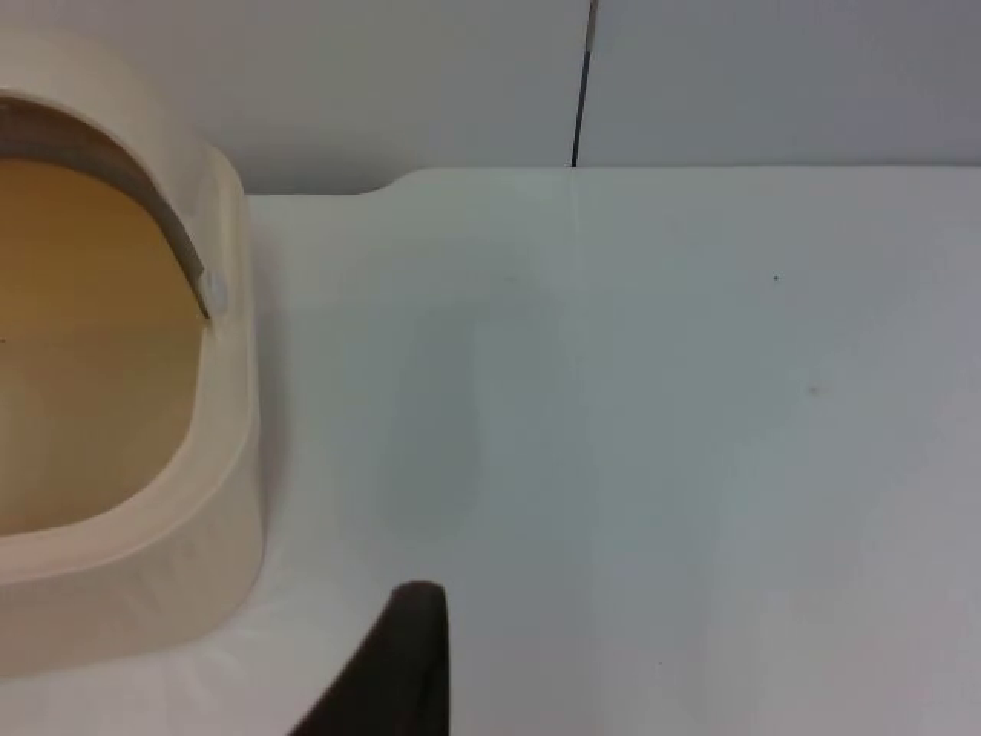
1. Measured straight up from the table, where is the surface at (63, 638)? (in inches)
2
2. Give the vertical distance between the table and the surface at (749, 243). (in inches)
0
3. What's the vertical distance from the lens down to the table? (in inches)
18
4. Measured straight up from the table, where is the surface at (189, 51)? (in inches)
4
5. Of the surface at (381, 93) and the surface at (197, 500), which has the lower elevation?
surface at (381, 93)
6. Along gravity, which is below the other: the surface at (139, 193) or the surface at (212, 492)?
surface at (212, 492)
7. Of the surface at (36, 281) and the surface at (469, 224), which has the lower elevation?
surface at (469, 224)
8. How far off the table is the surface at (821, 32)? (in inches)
5
